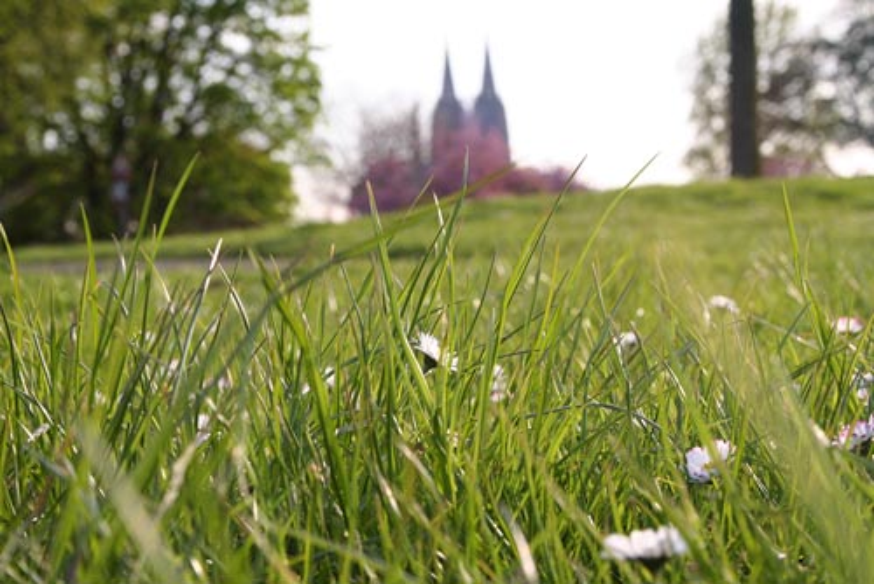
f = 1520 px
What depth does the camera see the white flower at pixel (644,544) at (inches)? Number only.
16
